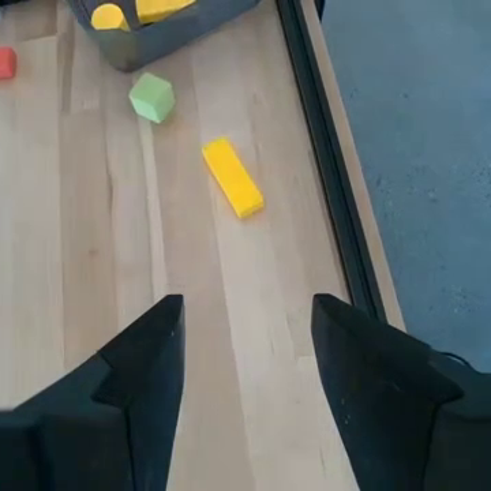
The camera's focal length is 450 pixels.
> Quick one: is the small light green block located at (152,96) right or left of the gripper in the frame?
left
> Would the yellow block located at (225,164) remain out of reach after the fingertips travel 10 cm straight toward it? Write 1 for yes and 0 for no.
1
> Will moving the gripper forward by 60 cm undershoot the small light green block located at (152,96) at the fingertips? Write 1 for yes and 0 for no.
0
